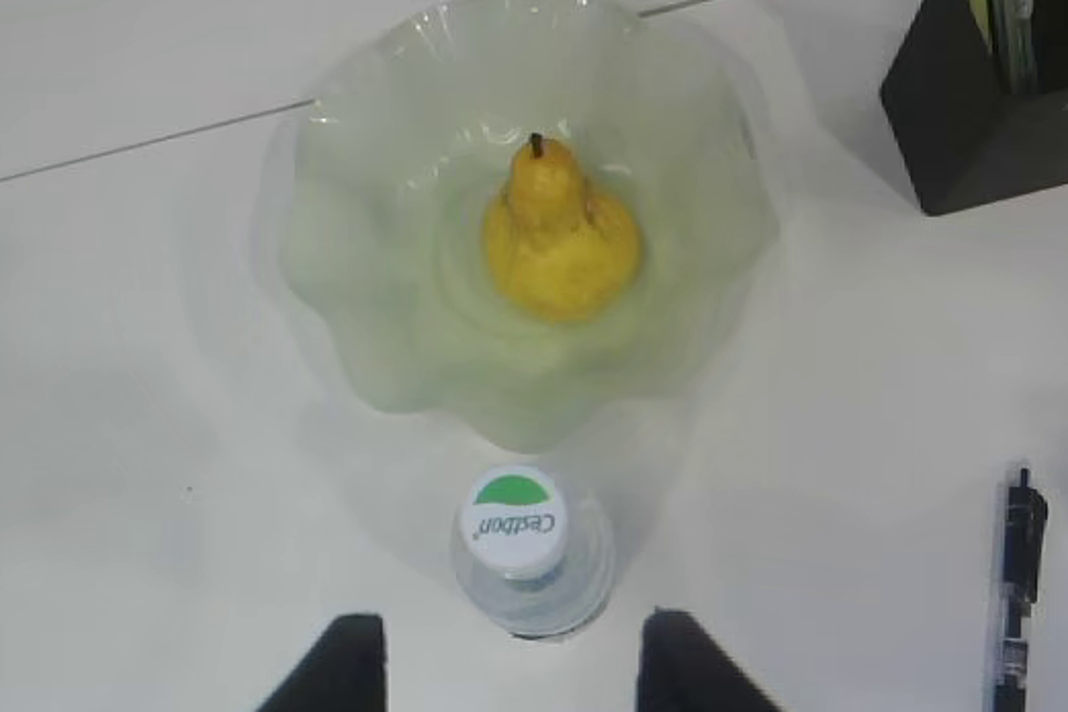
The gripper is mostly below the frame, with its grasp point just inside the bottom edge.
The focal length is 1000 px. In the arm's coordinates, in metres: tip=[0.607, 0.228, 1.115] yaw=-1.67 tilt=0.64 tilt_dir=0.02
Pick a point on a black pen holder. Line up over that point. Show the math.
Black pen holder: at (976, 142)
Where the gripper would land: (564, 692)
Error right in the image ~ 0.173 m
Error up in the image ~ 0.223 m
Image right, in the arm's axes = (cos(yaw), sin(yaw)) = (cos(-1.67), sin(-1.67)) = (-0.099, -0.995)
Image up, in the arm's axes = (-sin(yaw), cos(yaw)) = (0.995, -0.099)
Move = error right * image right + error up * image up = 0.173 * (-0.099, -0.995) + 0.223 * (0.995, -0.099) = (0.205, -0.194) m
Goal = tip + move = (0.607, 0.228) + (0.205, -0.194) = (0.812, 0.034) m
Distance to move = sqrt(0.205**2 + (-0.194)**2) = 0.282 m
Lined up before moving (within 0.02 m)? 0.282 >= 0.02, so no
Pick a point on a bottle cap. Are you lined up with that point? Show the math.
Bottle cap: at (514, 510)
Where the gripper would land: (564, 692)
Error right in the image ~ -0.011 m
Error up in the image ~ 0.050 m
Image right, in the arm's axes = (cos(yaw), sin(yaw)) = (cos(-1.67), sin(-1.67)) = (-0.099, -0.995)
Image up, in the arm's axes = (-sin(yaw), cos(yaw)) = (0.995, -0.099)
Move = error right * image right + error up * image up = -0.011 * (-0.099, -0.995) + 0.050 * (0.995, -0.099) = (0.051, 0.006) m
Goal = tip + move = (0.607, 0.228) + (0.051, 0.006) = (0.658, 0.234) m
Distance to move = sqrt(0.051**2 + 0.006**2) = 0.051 m
Lined up (within 0.02 m)? 0.051 >= 0.02, so no
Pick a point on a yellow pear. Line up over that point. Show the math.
Yellow pear: at (559, 240)
Where the gripper would land: (564, 692)
Error right in the image ~ 0.001 m
Error up in the image ~ 0.186 m
Image right, in the arm's axes = (cos(yaw), sin(yaw)) = (cos(-1.67), sin(-1.67)) = (-0.099, -0.995)
Image up, in the arm's axes = (-sin(yaw), cos(yaw)) = (0.995, -0.099)
Move = error right * image right + error up * image up = 0.001 * (-0.099, -0.995) + 0.186 * (0.995, -0.099) = (0.185, -0.019) m
Goal = tip + move = (0.607, 0.228) + (0.185, -0.019) = (0.792, 0.209) m
Distance to move = sqrt(0.185**2 + (-0.019)**2) = 0.186 m
Lined up before moving (within 0.02 m)? 0.186 >= 0.02, so no
